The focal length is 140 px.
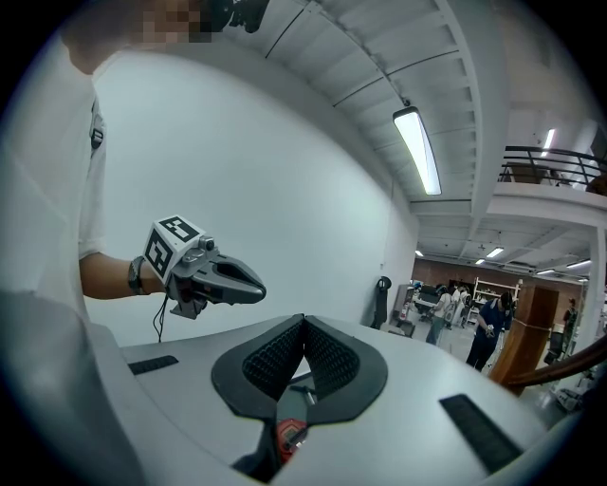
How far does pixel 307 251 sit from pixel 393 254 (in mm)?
1606

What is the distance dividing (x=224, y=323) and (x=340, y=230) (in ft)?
3.437

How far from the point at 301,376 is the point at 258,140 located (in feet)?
6.227

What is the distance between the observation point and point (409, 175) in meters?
1.628

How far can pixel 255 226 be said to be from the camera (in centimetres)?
75.0

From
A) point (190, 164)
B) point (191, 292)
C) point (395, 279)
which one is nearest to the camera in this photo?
point (191, 292)

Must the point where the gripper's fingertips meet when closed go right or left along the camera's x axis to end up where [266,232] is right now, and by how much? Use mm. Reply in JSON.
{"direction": "left", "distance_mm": 208}

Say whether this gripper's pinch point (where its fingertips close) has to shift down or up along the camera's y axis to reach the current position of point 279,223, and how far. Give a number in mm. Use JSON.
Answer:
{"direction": "up", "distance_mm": 168}

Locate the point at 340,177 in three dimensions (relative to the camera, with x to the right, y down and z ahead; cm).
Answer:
(29.8, -54.8, 110.8)

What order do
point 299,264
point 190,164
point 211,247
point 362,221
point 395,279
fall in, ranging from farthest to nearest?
1. point 395,279
2. point 362,221
3. point 299,264
4. point 190,164
5. point 211,247

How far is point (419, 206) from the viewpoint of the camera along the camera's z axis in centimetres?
217.7

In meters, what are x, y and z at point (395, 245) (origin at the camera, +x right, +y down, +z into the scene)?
(1.384, 0.036, 1.967)

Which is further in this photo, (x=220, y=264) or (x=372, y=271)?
(x=372, y=271)

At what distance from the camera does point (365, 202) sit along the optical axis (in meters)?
1.353

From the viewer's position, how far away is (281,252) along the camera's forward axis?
857 mm

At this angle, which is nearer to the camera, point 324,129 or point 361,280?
point 324,129

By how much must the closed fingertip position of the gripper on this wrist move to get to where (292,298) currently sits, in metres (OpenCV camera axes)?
(-0.078, 0.326, 0.830)

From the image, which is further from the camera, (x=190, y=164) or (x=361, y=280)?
(x=361, y=280)

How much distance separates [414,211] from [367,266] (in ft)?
5.855

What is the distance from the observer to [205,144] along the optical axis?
0.537 m

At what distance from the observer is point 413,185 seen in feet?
5.902

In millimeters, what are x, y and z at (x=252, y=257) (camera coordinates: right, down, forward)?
(-286, 81, 755)

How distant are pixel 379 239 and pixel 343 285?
0.771 metres

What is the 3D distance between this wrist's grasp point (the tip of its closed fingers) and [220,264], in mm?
179

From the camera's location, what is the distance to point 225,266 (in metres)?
0.227

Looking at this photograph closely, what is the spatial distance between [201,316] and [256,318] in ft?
1.043

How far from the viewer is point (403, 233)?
7.059 feet
